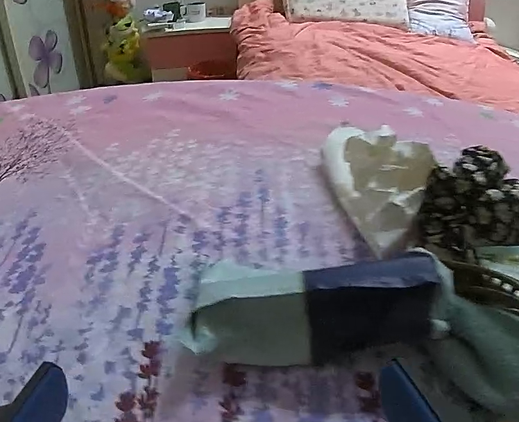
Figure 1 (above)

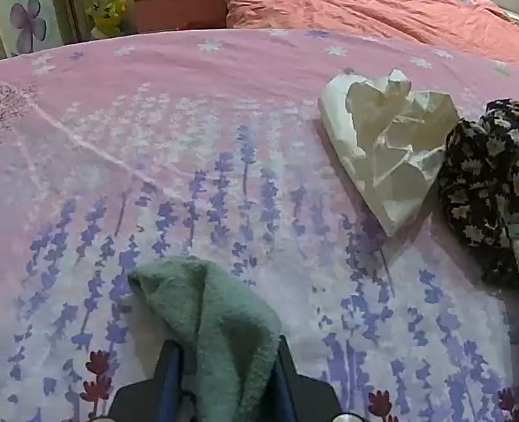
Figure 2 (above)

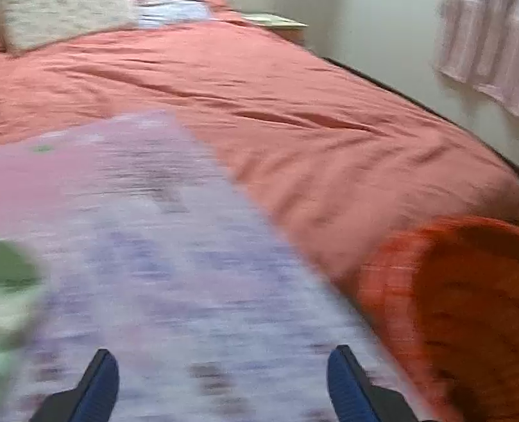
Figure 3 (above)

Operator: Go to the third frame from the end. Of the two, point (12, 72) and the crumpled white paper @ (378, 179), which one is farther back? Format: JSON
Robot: {"value": "point (12, 72)"}
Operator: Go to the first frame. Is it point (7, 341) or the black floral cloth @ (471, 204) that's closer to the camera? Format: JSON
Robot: {"value": "point (7, 341)"}
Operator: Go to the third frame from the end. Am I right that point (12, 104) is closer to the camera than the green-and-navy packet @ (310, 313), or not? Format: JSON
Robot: {"value": false}
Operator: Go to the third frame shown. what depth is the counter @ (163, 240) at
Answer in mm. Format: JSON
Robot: {"value_mm": 264}
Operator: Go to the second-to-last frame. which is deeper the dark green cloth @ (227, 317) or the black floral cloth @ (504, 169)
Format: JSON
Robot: {"value": "black floral cloth"}
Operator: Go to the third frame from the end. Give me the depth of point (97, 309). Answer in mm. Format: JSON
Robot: {"value_mm": 181}
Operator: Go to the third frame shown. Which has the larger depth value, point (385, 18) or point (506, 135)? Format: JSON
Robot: {"value": "point (385, 18)"}
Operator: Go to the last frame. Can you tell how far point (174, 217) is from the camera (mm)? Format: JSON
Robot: {"value_mm": 285}
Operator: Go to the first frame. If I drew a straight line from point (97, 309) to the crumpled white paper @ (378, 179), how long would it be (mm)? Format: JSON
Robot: {"value_mm": 168}
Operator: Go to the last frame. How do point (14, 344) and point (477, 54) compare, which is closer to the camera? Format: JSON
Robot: {"value": "point (14, 344)"}
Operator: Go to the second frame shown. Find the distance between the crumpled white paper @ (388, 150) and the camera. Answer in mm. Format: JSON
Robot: {"value_mm": 166}
